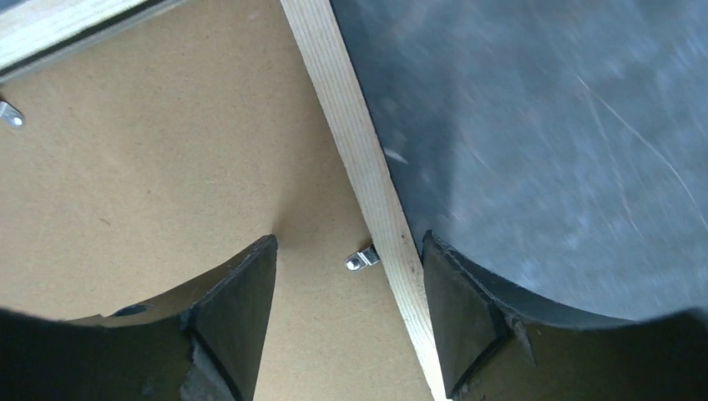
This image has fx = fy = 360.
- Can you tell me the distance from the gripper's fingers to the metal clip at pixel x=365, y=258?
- approximately 2.0 cm
